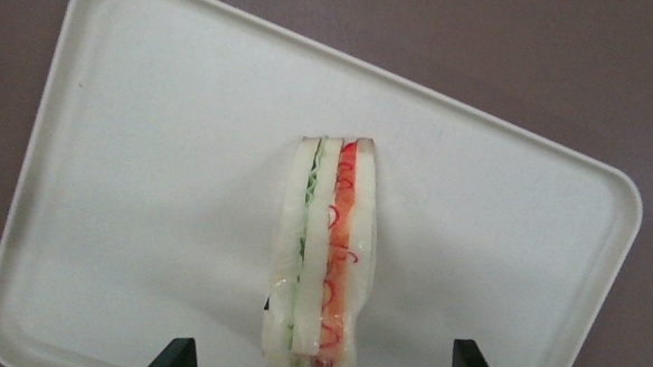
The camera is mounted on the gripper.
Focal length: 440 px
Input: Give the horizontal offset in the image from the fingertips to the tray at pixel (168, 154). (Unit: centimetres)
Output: left by 10.7
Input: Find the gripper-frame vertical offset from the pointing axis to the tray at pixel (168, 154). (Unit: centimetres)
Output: up by 6.6
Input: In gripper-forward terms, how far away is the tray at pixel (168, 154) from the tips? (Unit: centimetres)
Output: 11.9
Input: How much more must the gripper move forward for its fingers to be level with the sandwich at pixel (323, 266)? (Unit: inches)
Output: 1.9
